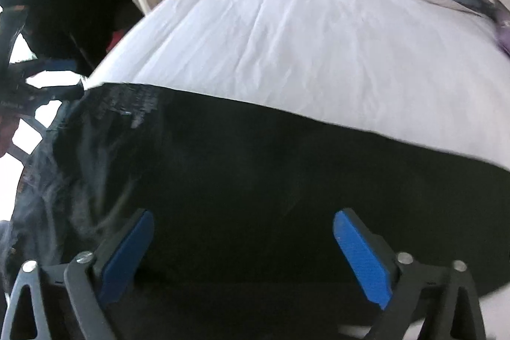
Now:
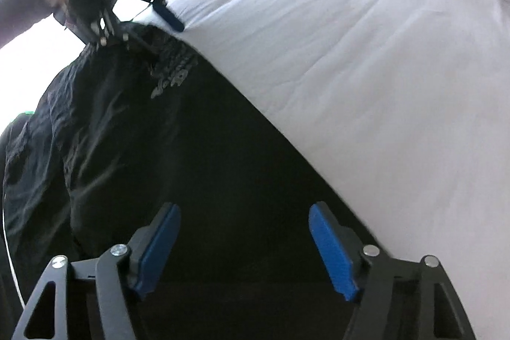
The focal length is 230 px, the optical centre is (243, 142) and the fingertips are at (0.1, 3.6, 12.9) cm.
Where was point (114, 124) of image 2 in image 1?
[113, 156]
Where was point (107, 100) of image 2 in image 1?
[93, 147]
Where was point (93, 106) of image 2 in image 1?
[79, 160]
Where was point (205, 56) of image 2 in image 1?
[162, 86]
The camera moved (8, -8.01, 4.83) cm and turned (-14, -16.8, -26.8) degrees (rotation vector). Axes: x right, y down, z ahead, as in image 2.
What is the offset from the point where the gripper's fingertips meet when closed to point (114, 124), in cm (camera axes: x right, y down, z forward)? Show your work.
Same point in image 1: (113, 156)
Lens distortion: noticeable, but triangulation still works here
With the camera's turn undone = (113, 156) rotated by (14, 16.8, 26.8) degrees = (205, 61)
Shift in x = 205 - 114 = 91 px
Pixels from centre = 205 - 243 = -38 px
Depth = (focal length · move right - pixels from centre · move ahead) / shift = (230 · 8 - (-38) · 4.83) / 91 = (1840 - (-183.54)) / 91 = 2023.54 / 91 = 22.2 cm
Right of the camera ≈ -14.1 cm
Down from the camera ≈ -2.0 cm
Offset = (right, down, depth) - fingertips = (-14.1, -2.0, 22.2) - (0.1, 3.6, 12.9) = (-14.2, -5.6, 9.3) cm
Between the fingers? no
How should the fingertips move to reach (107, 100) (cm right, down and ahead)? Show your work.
Same point in image 1: (93, 147)
Lens distortion: noticeable, but triangulation still works here
With the camera's turn undone = (93, 147) rotated by (14, 16.8, 26.8) degrees = (193, 45)
Shift in x = 193 - 107 = 86 px
Pixels from centre = 193 - 243 = -50 px
Depth = (focal length · move right - pixels from centre · move ahead) / shift = (230 · 8 - (-50) · 4.83) / 86 = (1840 - (-241.5)) / 86 = 2081.5 / 86 = 24.2 cm
Right of the camera ≈ -16.7 cm
Down from the camera ≈ -5.1 cm
Offset = (right, down, depth) - fingertips = (-16.7, -5.1, 24.2) - (0.1, 3.6, 12.9) = (-16.8, -8.7, 11.3) cm
Between the fingers? no
